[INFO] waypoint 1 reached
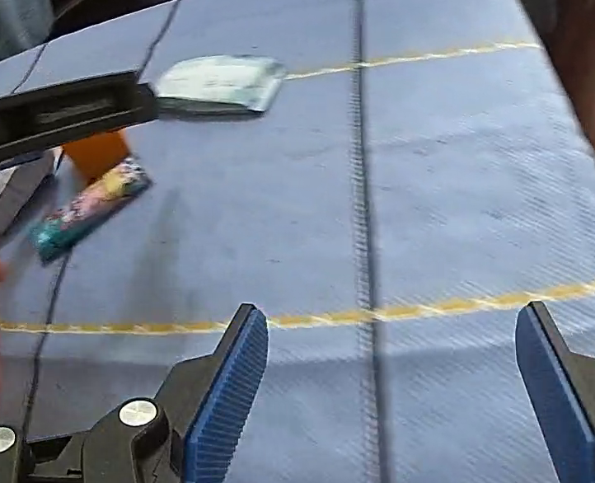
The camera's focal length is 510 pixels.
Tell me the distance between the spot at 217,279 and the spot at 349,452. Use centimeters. I'd say 9.6 cm.
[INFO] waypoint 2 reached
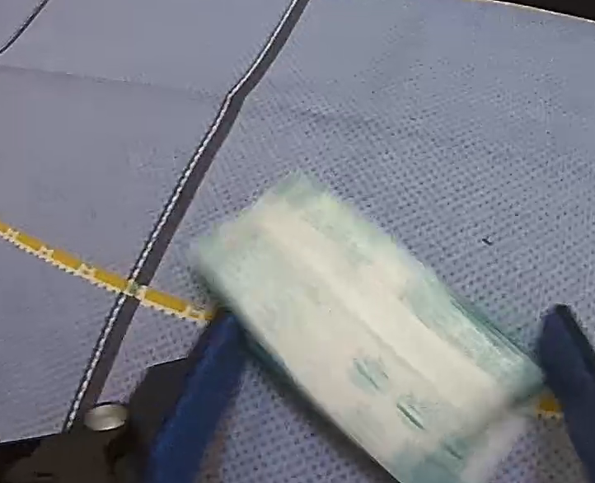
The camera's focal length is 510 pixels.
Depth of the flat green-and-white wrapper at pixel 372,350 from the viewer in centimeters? It's about 11.1 cm away.
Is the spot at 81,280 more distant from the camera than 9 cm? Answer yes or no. Yes
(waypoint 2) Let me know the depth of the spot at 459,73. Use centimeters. It's 16.5 cm away.
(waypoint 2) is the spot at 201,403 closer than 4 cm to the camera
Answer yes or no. No
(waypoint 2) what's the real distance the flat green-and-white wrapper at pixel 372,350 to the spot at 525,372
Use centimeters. 3.5 cm or so.
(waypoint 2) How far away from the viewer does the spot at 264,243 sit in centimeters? Somewhere near 13.3 cm.
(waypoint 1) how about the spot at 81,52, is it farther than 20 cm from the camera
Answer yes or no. Yes
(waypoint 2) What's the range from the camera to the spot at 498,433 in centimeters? About 10.5 cm from the camera.
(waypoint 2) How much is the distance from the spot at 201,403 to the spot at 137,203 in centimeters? Straight line: 8.6 cm.
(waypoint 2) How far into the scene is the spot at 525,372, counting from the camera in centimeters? Around 10.4 cm.
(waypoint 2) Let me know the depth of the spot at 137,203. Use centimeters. I'd estimate 16.1 cm.
